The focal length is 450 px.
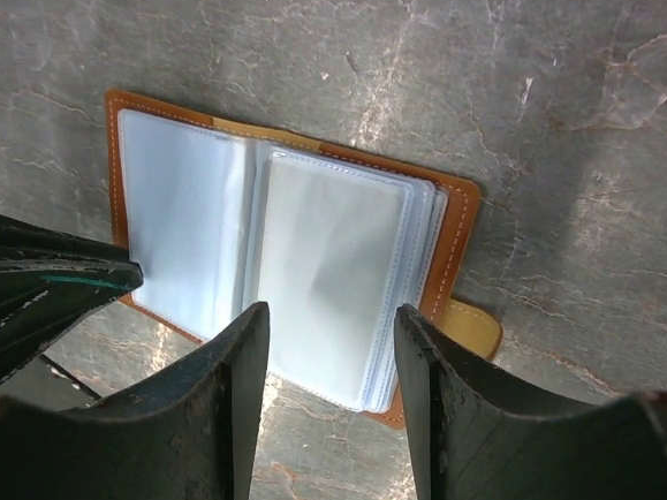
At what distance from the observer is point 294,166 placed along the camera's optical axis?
0.525ft

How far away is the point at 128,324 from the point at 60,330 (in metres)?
0.05

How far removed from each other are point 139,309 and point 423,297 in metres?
0.15

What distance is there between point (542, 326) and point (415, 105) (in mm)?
86

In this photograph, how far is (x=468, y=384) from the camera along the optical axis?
0.267 feet

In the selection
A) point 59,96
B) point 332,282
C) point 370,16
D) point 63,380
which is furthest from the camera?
point 63,380

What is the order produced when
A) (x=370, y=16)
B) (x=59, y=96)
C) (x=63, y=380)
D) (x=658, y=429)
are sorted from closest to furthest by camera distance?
(x=658, y=429) < (x=370, y=16) < (x=59, y=96) < (x=63, y=380)

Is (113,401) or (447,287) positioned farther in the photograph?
(447,287)

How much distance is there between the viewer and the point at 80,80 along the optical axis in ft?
0.66

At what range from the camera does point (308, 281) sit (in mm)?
172

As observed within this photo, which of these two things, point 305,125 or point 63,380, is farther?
point 63,380

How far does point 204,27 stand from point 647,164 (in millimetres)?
156

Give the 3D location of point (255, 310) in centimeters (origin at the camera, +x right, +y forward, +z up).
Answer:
(-2.4, 13.6, -1.8)

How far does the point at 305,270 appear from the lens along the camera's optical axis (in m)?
0.17

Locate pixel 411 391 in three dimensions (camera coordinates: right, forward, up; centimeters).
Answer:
(2.0, 11.6, -3.7)

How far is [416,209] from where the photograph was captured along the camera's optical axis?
14.9 cm

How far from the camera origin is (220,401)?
8.5cm

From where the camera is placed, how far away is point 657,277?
0.13 m

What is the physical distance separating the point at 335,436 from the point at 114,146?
16.1 centimetres

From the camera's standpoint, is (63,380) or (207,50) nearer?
(207,50)

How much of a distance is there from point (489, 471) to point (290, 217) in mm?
121

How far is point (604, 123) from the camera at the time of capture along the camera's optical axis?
0.421ft

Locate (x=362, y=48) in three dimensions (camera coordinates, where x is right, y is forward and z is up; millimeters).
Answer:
(10, 149, 66)
